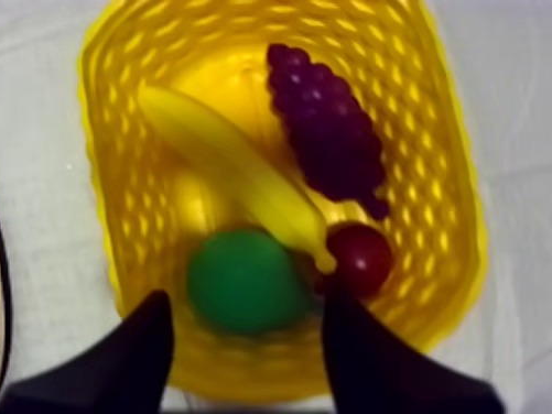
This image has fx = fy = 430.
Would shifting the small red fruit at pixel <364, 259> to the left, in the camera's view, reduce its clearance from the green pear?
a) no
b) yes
b
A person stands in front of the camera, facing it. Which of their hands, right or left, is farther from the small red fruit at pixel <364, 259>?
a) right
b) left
a
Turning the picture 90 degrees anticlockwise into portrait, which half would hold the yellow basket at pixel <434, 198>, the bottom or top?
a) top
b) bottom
a
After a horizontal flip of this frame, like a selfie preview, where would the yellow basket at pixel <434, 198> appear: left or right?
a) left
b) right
a
